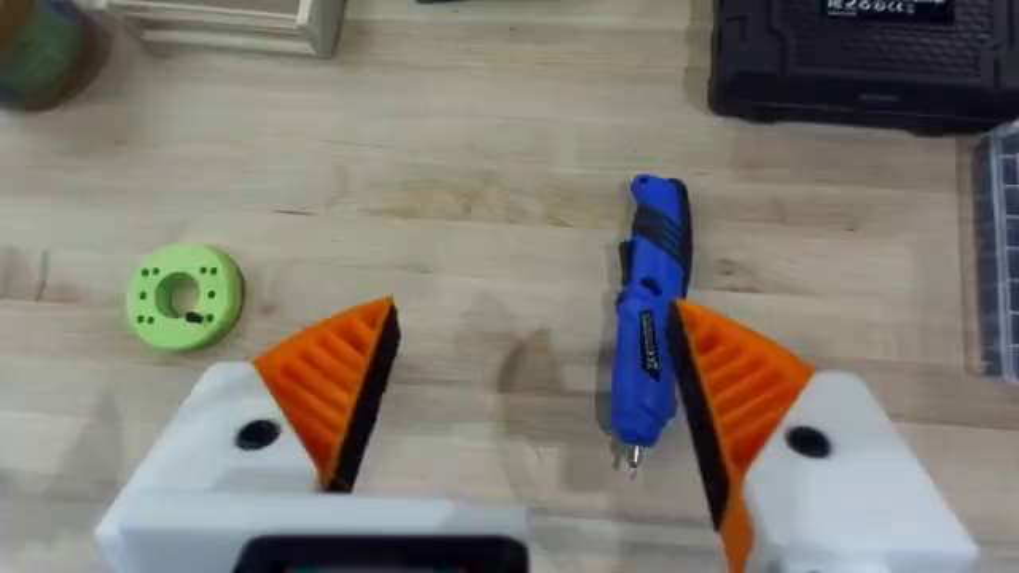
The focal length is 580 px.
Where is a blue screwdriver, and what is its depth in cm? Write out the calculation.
Pixel: (656, 253)
Endpoints: (644, 448), (660, 178)
Size in pixels = √((660 − 644)² + (448 − 178)²) = 270 px
Physical size ≈ 20.1 cm
Depth = focal length × physical size ÷ size in pixels = 580 × 20.1 ÷ 270 = 43.2 cm
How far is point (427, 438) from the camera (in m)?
0.456
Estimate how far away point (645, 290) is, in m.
0.428
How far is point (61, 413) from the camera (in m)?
0.477
